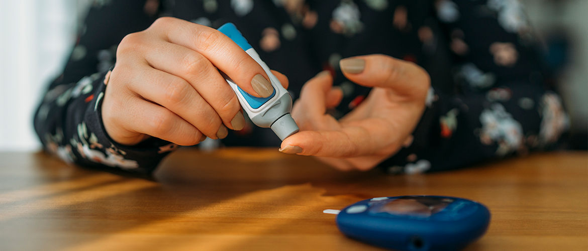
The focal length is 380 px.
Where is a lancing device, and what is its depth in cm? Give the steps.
Location: (267, 105)
Opposite edges: (225, 24), (286, 137)
Apparent span = sqrt((286 - 225)^2 + (137 - 24)^2) = 128 px
Real span ≈ 8.5 cm
Distance from the camera = focal length * real span / apparent span = 380 * 8.5 / 128 = 25.2 cm
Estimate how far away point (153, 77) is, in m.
0.247
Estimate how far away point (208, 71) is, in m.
0.247
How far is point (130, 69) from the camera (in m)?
0.254
